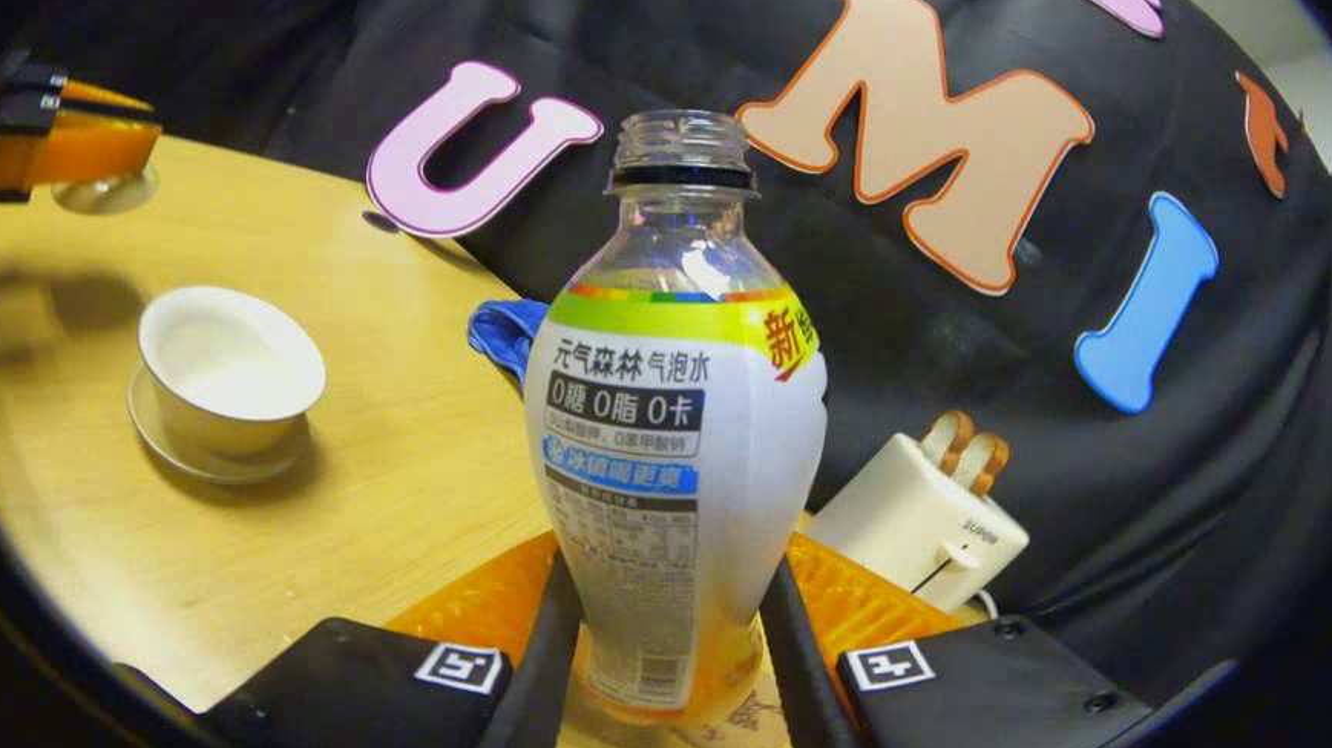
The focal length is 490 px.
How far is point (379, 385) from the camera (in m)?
0.30
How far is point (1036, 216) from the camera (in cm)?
47.5
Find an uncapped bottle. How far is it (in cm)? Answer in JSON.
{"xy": [676, 423], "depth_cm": 7.4}
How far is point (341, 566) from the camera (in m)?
0.15
